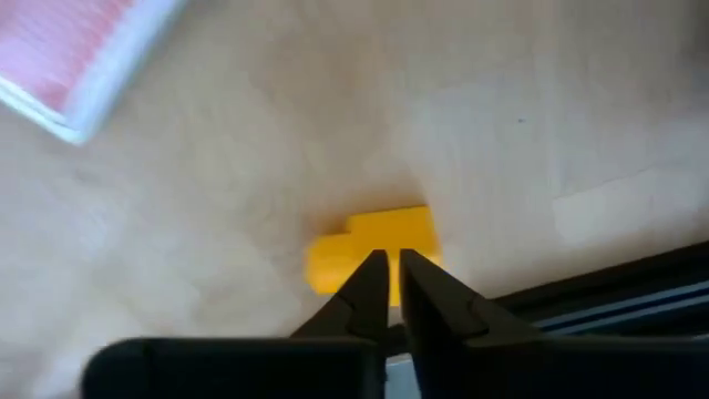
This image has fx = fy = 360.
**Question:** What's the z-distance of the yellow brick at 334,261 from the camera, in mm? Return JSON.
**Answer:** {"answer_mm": 152}

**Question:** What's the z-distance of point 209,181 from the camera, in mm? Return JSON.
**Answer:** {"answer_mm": 153}

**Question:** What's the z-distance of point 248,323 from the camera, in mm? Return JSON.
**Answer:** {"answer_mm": 220}

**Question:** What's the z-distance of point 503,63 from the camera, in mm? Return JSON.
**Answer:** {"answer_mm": 126}

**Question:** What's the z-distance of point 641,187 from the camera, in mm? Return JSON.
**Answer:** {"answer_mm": 164}

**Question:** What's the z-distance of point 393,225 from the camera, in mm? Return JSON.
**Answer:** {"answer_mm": 159}

